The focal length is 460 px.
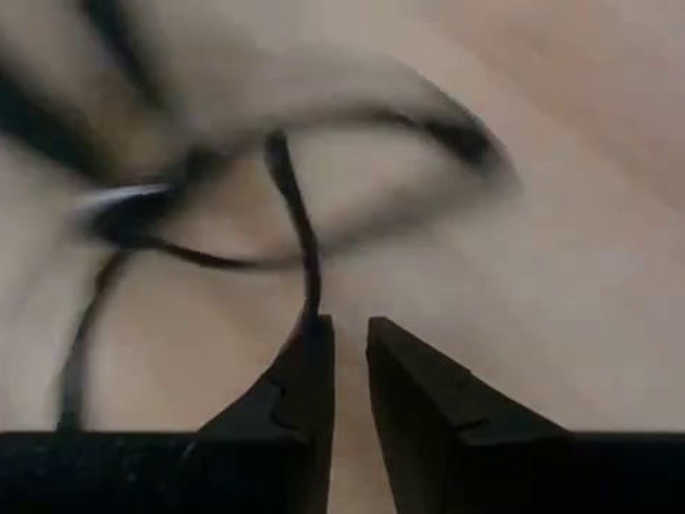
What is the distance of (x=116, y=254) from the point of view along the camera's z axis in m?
0.13

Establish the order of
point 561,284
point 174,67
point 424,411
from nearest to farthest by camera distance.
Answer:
point 424,411 → point 561,284 → point 174,67

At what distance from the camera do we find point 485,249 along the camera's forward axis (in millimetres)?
119

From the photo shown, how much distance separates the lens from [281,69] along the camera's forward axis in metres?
0.14

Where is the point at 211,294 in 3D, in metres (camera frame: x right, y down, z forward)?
(-0.036, 0.010, 0.124)

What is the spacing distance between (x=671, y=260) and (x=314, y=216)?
87 mm

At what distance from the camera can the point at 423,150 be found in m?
0.13

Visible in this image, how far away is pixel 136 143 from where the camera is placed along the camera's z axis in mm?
140

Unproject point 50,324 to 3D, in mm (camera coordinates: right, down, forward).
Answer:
(-85, 20, 127)

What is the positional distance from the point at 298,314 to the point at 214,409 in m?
0.03

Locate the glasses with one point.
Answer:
(306, 271)

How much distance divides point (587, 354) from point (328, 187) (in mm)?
75

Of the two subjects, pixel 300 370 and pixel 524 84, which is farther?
pixel 524 84

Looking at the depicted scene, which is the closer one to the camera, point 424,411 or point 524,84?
point 424,411

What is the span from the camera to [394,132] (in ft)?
0.43

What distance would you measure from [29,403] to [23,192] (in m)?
0.07

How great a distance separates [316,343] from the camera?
8.7 cm

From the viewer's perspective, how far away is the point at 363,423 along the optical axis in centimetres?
11.1
